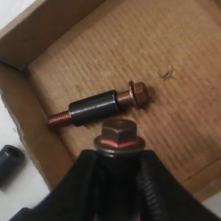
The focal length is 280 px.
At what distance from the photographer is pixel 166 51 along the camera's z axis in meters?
0.198

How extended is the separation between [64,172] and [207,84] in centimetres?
11.2

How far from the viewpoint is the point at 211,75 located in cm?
18.7

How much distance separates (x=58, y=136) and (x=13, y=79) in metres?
0.053

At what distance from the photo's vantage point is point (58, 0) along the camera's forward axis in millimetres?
190

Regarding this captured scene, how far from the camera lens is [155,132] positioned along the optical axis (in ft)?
0.636

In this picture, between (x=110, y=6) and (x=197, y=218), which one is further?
(x=110, y=6)

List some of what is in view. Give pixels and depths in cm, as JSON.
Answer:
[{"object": "cardboard box", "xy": [21, 30], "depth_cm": 19.3}]

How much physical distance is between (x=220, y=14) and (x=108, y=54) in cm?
8.3

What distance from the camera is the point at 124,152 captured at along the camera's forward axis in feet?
0.333

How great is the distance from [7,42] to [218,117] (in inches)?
5.97

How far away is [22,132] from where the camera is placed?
184 millimetres

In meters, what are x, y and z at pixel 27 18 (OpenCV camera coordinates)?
(-0.056, -0.062, 0.188)

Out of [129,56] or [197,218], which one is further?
[129,56]

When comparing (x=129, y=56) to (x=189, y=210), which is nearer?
(x=189, y=210)

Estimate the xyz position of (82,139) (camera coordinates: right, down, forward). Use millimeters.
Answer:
(-20, 21, 208)

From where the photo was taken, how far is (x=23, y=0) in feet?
0.782

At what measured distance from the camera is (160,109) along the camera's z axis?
0.194 meters
